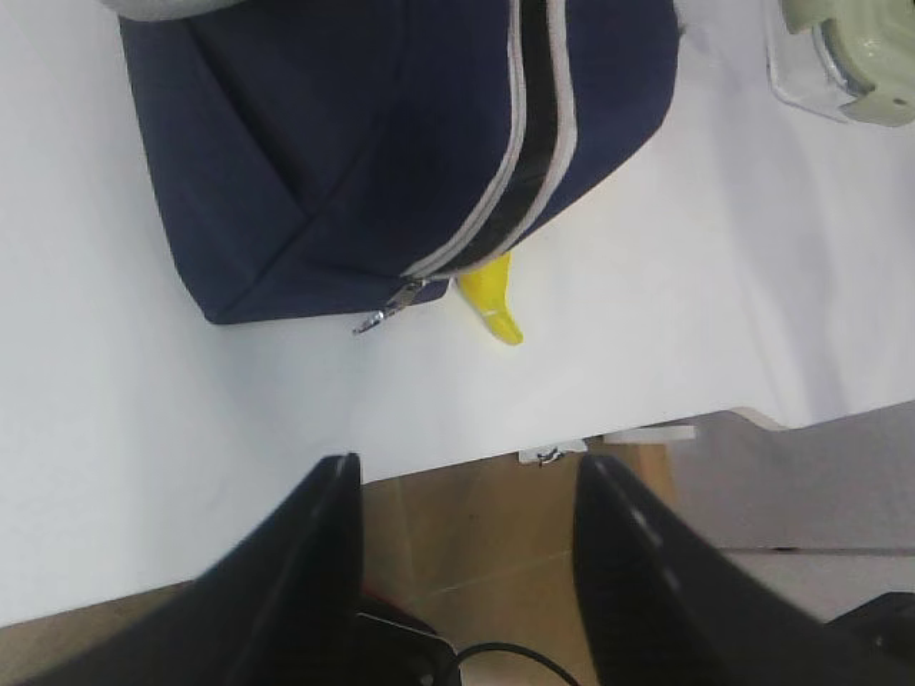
What vertical jog, in the gripper frame, puts the fingertips in line with the navy lunch bag seen at column 350, row 153 (m)? Positive means up. Answer: 0.04
How far should the hand move laterally to line up with the navy lunch bag seen at column 350, row 153 (m)? Use signs: + is right. Answer: -0.04
What is the forward (approach-axis) distance from the jaw tips to the navy lunch bag seen at column 350, row 153 (m)? Answer: 0.13
